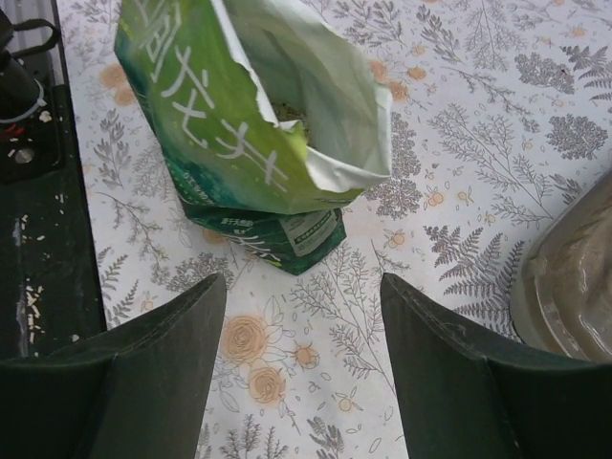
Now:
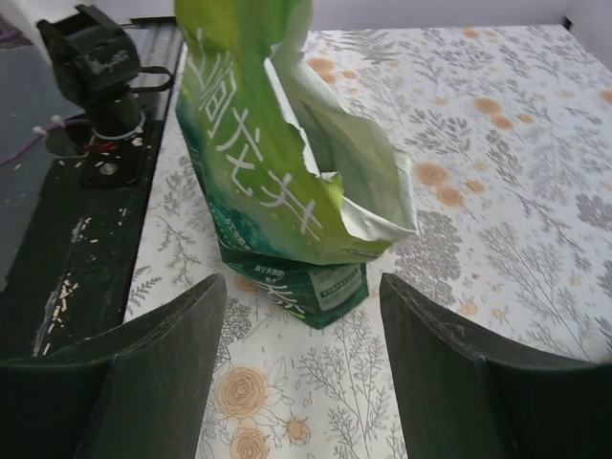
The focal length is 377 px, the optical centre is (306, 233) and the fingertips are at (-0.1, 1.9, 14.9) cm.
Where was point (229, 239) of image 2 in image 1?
[190, 194]
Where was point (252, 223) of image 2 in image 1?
[213, 176]
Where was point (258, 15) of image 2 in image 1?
out of view
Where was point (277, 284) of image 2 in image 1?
[248, 235]
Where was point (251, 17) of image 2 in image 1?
out of view
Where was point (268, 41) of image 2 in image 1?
out of view
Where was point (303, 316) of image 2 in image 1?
[280, 264]
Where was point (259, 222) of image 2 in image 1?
[220, 174]
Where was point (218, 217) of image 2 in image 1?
[175, 171]
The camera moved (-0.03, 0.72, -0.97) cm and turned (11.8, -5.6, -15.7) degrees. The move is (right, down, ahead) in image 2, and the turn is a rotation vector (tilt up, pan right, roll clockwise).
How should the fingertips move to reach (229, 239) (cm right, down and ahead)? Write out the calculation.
Match in image 1: (190, 194)
Lens distortion: small
Corrected for the turn = (190, 194) rotated by (-11.8, 5.6, 15.7) degrees = (234, 247)
Disparity in y = 247 - 239 = 8 px, too small to triangulate
Depth ~ 26.0 cm
Right of the camera = (x - centre x) * depth / focal length = (229 - 306) * 26.0 / 377 = -5.3 cm
Down from the camera = (y - centre y) * depth / focal length = (239 - 233) * 26.0 / 377 = 0.4 cm
From the fingertips = (right, down, depth) - fingertips = (-5.3, 0.4, 26.0) - (-0.1, 1.9, 14.9) = (-5.2, -1.5, 11.1) cm
Between the fingers? no
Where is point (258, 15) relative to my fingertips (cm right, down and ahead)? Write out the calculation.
Match in image 1: out of view, so can't triangulate
Depth ~ 18.1 cm
Right of the camera = (x - centre x) * depth / focal length = (258 - 306) * 18.1 / 377 = -2.3 cm
Down from the camera = (y - centre y) * depth / focal length = (15 - 233) * 18.1 / 377 = -10.5 cm
From the fingertips = (right, down, depth) - fingertips = (-2.3, -10.5, 18.1) - (-0.1, 1.9, 14.9) = (-2.2, -12.4, 3.2) cm
Between the fingers? no
